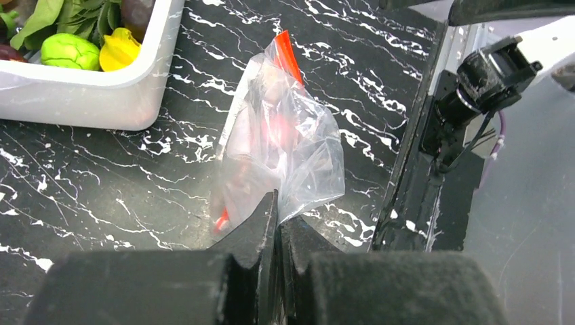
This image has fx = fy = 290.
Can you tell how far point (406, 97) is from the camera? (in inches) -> ~20.6 inches
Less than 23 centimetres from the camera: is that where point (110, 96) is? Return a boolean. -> false
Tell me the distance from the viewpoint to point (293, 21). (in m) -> ~0.545 metres
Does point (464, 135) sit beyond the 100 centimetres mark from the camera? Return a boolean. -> false
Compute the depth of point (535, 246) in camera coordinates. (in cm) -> ~45.4 centimetres
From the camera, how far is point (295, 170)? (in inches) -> ~5.5 inches
